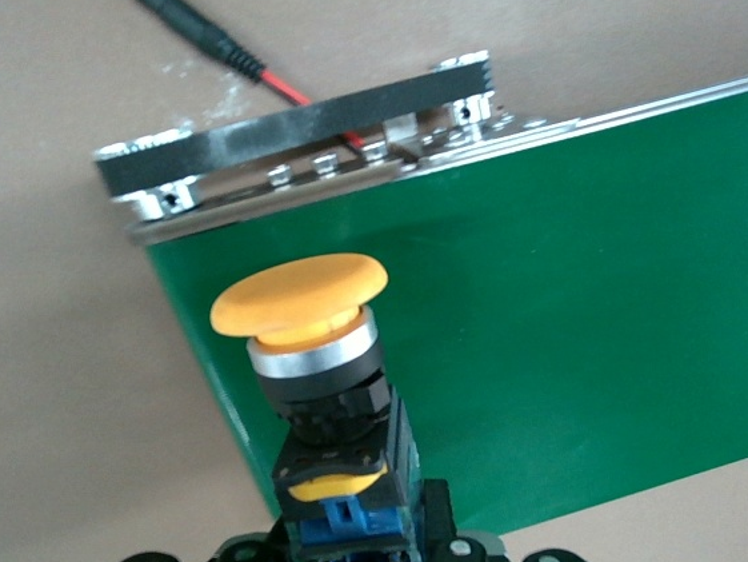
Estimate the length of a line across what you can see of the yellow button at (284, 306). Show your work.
True size ≈ 3.8 cm
Endpoints: (212, 326), (387, 280)
Size in pixels = sqrt((387 - 212)^2 + (326 - 280)^2) = 181 px
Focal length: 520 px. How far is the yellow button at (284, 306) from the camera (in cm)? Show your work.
Depth = focal length * true size / size in pixels = 520 * 3.8 / 181 = 10.9 cm
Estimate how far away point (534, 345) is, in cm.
17.7
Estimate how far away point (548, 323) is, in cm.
17.5
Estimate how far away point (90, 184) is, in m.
0.198
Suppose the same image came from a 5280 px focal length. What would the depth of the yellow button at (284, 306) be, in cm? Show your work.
Depth = focal length * true size / size in pixels = 5280 * 3.8 / 181 = 110.9 cm
